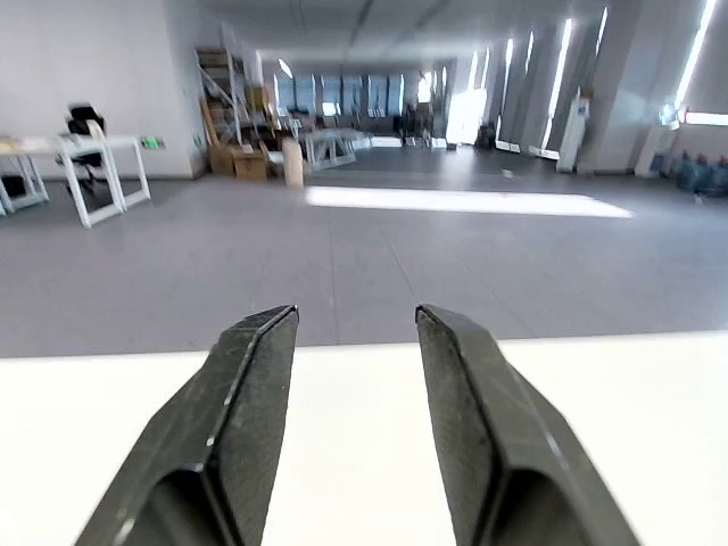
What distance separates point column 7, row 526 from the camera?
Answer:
around 258 millimetres
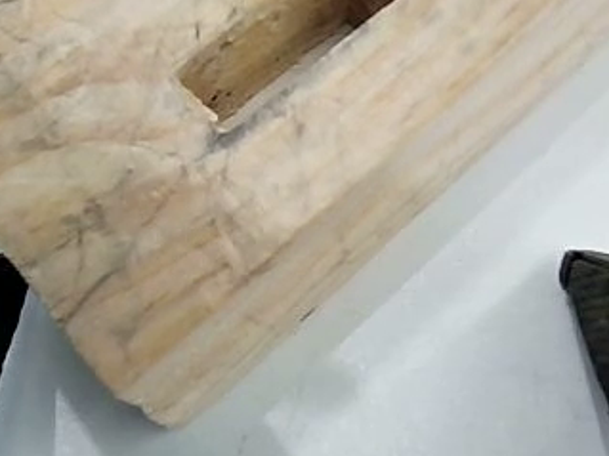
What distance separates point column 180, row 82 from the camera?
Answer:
around 77 millimetres
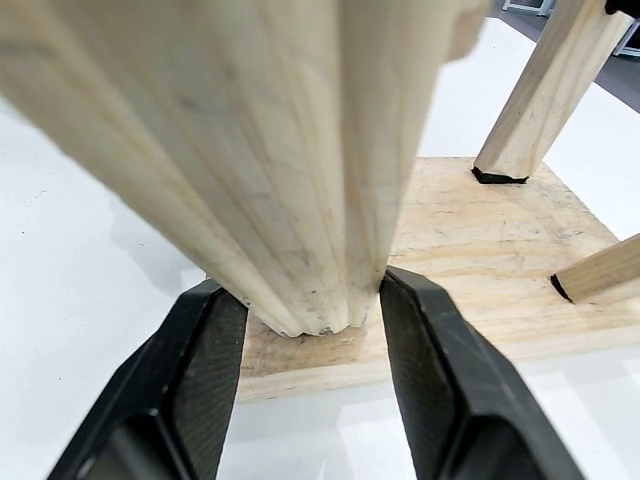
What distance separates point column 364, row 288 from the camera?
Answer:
around 88 millimetres
